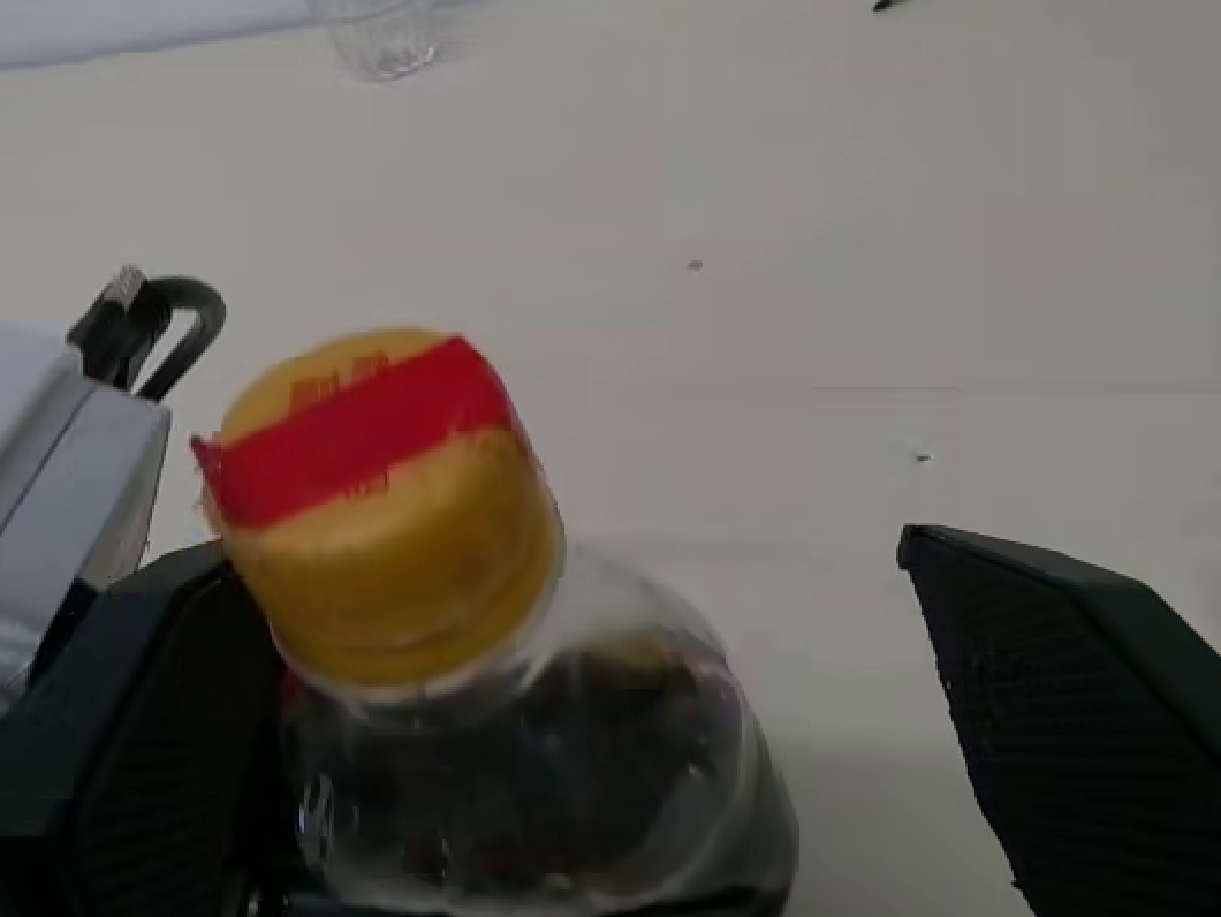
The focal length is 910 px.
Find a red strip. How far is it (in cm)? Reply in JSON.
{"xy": [335, 445], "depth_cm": 7.3}
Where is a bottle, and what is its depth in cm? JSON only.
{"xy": [524, 749], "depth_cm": 9.4}
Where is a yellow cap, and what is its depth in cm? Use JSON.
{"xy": [390, 584], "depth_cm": 7.1}
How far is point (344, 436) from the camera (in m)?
0.07
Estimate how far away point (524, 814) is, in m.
0.10
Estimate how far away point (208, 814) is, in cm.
7.5
